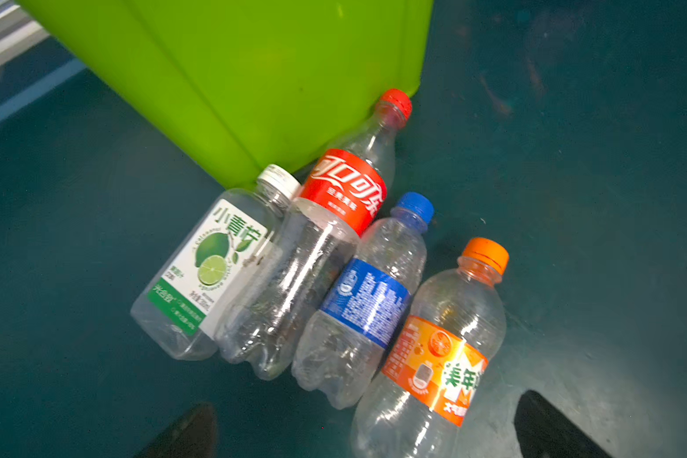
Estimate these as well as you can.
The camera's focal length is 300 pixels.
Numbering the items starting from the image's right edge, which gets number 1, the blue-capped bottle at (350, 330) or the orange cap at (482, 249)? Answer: The orange cap
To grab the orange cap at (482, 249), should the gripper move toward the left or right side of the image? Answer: Right
